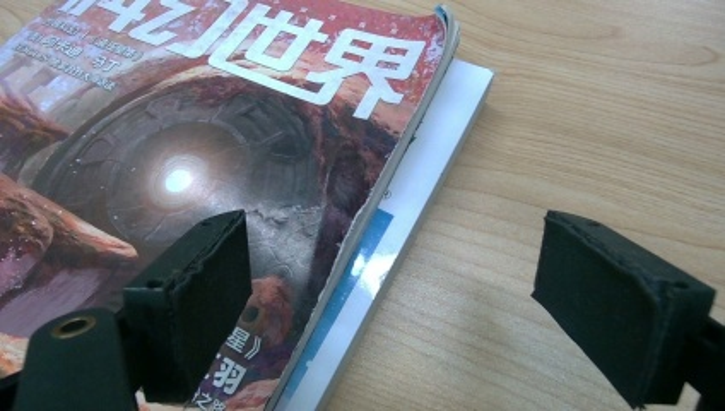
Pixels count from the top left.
Seen from the camera, the spot at pixel (144, 192) lies at a depth of 127 mm.
The spot at pixel (541, 223) sits 139 mm from the camera.
The Euclidean distance from the spot at pixel (281, 71) to the spot at pixel (144, 192) measures 67 mm.
From where the picture was taken, the spot at pixel (58, 79) is about 152 mm away.
Measured from the camera, the spot at pixel (459, 312) is 127 mm away.
The spot at pixel (541, 223) and the spot at pixel (342, 218) are 77 mm apart.
Relative to the camera, the spot at pixel (115, 257) sits at a depth of 118 mm.
The spot at pixel (281, 71) has a depth from the camera of 145 mm.
